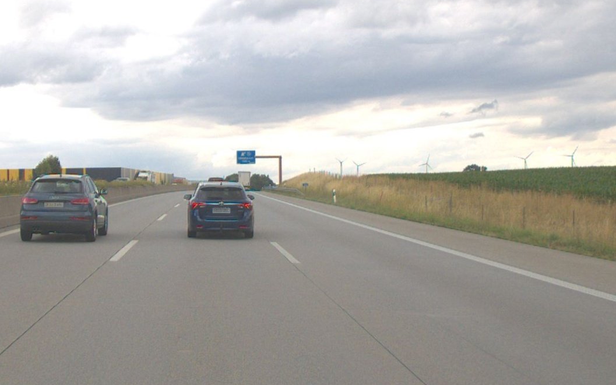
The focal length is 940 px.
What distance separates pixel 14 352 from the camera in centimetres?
805

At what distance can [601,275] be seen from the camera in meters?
16.1

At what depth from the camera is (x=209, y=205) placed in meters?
22.7

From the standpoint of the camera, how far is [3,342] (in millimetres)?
8582

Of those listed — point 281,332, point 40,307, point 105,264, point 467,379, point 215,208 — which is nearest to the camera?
point 467,379

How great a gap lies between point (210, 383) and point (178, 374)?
502mm

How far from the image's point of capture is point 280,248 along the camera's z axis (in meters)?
21.1

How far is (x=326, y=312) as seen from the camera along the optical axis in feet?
35.9

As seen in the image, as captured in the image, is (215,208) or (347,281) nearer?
(347,281)

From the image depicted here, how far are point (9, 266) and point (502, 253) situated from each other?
34.7 ft

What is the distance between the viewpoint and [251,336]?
9321 mm

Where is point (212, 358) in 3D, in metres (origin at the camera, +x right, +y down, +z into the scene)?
(-0.82, 1.36, 8.03)

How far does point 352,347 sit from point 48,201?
12.7 meters

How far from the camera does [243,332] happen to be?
946cm

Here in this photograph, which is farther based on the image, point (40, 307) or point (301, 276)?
point (301, 276)

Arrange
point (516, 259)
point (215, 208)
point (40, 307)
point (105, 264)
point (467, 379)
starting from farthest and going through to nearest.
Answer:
point (215, 208) → point (516, 259) → point (105, 264) → point (40, 307) → point (467, 379)

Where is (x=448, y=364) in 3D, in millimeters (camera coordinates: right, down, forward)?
(1160, 1363, 7995)

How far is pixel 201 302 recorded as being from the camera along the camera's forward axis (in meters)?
11.8

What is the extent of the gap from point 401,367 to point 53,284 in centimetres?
703

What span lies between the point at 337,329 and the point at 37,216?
1169 cm

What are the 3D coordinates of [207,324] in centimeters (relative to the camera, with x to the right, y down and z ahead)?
(-107, 133, 998)

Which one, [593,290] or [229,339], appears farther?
[593,290]

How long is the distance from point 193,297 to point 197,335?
120 inches
